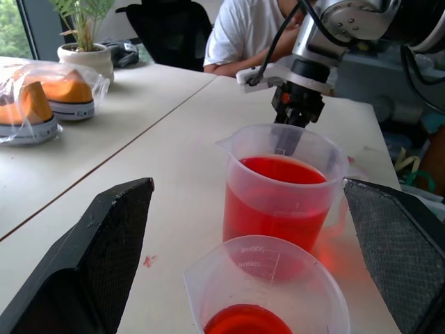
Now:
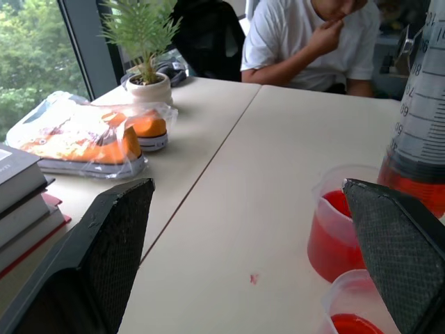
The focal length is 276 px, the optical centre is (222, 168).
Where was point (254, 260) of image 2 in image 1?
[154, 241]
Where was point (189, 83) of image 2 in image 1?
[140, 67]
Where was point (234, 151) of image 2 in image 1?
[169, 129]
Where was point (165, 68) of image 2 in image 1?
[114, 47]
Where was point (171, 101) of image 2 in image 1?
[111, 76]
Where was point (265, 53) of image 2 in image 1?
[228, 49]
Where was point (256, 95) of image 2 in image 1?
[210, 83]
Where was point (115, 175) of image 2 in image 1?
[10, 139]
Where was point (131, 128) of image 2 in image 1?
[38, 83]
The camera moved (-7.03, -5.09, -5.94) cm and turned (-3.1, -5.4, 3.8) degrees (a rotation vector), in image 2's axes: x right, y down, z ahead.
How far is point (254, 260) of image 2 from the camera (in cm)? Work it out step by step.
Match in image 1: (154, 241)
Lens distortion: small
Corrected for the turn = (154, 241) rotated by (3.1, 5.4, -3.8) degrees = (186, 227)
Parallax in x = 186 - 254 = -68 px
Pixels from centre = 186 - 222 = -36 px
Depth = (focal length × move right - pixels from centre × move ahead) / parallax = (276 × (-7.03) - (-36) × (-5.94)) / (-68) = (-1940.28 - 213.84) / (-68) = -2154.12 / (-68) = 31.7 cm
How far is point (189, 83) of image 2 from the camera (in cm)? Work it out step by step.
Match in image 1: (140, 67)
Lens distortion: small
Corrected for the turn = (140, 67) rotated by (3.1, 5.4, -3.8) degrees = (159, 57)
Parallax in x = 159 - 189 = -30 px
Pixels from centre = 159 - 222 = -63 px
Depth = (focal length × move right - pixels from centre × move ahead) / parallax = (276 × (-7.03) - (-63) × (-5.94)) / (-30) = (-1940.28 - 374.22) / (-30) = -2314.5 / (-30) = 77.2 cm
